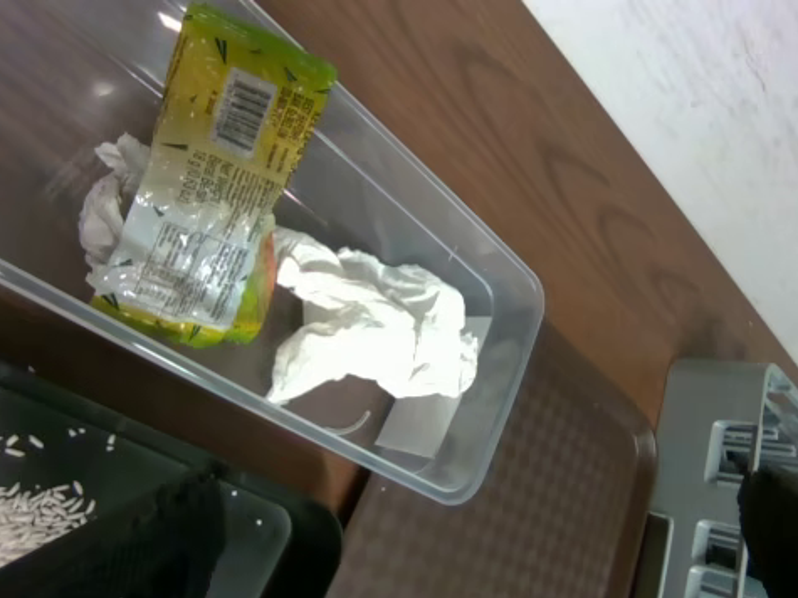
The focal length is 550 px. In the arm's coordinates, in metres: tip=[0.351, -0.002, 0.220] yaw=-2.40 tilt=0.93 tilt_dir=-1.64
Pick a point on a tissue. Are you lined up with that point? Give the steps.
Tissue: at (383, 335)
Where the gripper would land if lowered vertically: (143, 415)
Offset right in the picture ≈ 0.093 m
Offset up in the picture ≈ 0.041 m
Picture right, in the arm's axes = (cos(yaw), sin(yaw)) = (cos(-2.40), sin(-2.40)) = (-0.737, -0.675)
Picture up, in the arm's axes = (-sin(yaw), cos(yaw)) = (0.675, -0.737)
Move = offset right * picture right + offset up * picture up = 0.093 * (-0.737, -0.675) + 0.041 * (0.675, -0.737) = (-0.041, -0.093) m
New position = tip + move = (0.351, -0.002) + (-0.041, -0.093) = (0.310, -0.095) m
Distance to move = sqrt((-0.041)^2 + (-0.093)^2) = 0.102 m
Lined up (within 0.02 m)? 0.102 >= 0.02, so no
